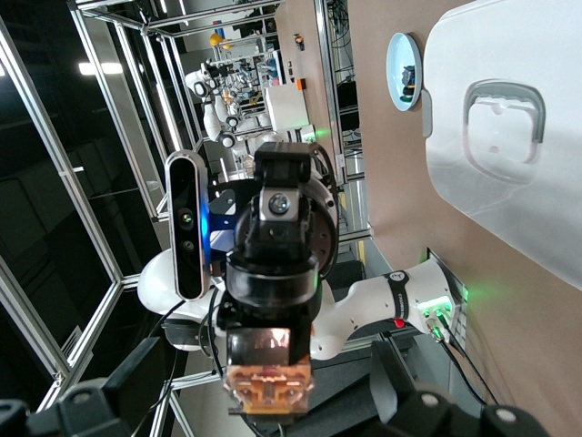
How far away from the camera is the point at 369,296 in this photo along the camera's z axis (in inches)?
34.09

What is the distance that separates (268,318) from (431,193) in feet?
2.372

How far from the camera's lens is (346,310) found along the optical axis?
84.8cm

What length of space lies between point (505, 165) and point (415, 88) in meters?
0.535

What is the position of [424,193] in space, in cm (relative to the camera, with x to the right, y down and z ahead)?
(34.3, -6.9, 92.0)

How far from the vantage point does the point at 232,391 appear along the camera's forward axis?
28.2cm

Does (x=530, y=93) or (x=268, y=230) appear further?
(x=530, y=93)

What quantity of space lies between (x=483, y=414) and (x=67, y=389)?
1.522 m

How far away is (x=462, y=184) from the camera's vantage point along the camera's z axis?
17.00 inches

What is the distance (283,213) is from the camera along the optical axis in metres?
0.263

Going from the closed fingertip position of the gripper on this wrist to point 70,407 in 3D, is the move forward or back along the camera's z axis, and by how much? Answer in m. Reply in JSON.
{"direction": "back", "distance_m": 0.063}

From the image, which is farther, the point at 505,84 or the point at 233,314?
the point at 505,84

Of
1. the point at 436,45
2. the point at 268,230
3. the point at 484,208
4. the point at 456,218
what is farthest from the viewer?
the point at 456,218

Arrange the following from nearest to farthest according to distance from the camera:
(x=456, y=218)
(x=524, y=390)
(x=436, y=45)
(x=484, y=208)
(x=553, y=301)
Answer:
(x=484, y=208), (x=436, y=45), (x=553, y=301), (x=524, y=390), (x=456, y=218)

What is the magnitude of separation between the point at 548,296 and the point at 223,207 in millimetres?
523

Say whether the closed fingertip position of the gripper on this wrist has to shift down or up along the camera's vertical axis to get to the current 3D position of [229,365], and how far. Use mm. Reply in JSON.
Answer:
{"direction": "down", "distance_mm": 54}

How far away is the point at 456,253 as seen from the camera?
0.813 m

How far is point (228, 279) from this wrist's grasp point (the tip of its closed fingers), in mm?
113

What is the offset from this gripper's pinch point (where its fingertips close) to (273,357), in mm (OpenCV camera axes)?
(-5, 46, 106)

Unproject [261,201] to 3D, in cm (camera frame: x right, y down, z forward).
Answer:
(-2.4, -1.4, 26.2)

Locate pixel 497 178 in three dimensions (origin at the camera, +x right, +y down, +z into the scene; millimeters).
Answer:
(211, -42, 360)

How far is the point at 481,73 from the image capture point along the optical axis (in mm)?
354

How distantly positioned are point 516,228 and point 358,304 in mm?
550

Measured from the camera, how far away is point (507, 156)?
13.35 inches

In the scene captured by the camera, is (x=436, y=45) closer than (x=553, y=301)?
Yes

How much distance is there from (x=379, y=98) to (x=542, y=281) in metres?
0.753

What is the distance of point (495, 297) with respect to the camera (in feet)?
2.254
